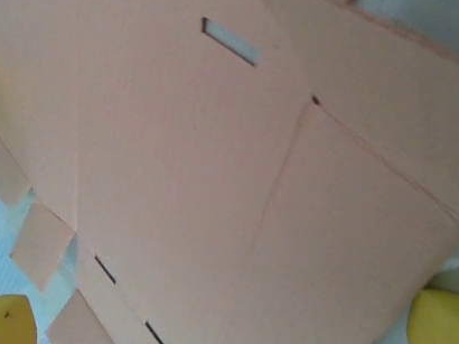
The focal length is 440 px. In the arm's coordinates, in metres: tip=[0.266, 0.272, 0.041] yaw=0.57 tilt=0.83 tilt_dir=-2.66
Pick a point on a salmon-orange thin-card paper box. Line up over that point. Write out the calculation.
Salmon-orange thin-card paper box: at (264, 161)
Spot straight below the gripper: (306, 256)
Offset right in the image ~ -0.014 m
Offset up in the image ~ 0.022 m
Image right, in the arm's axes = (cos(yaw), sin(yaw)) = (cos(0.57), sin(0.57)) = (0.842, 0.540)
Image up, in the arm's axes = (-sin(yaw), cos(yaw)) = (-0.540, 0.842)
Move = offset right * image right + offset up * image up = -0.014 * (0.842, 0.540) + 0.022 * (-0.540, 0.842) = (-0.024, 0.011) m
New position = tip + move = (0.266, 0.272) + (-0.024, 0.011) = (0.242, 0.283) m
Length of the move = sqrt((-0.024)**2 + 0.011**2) = 0.026 m
Lined up before moving (within 0.02 m)? 0.026 >= 0.02, so no
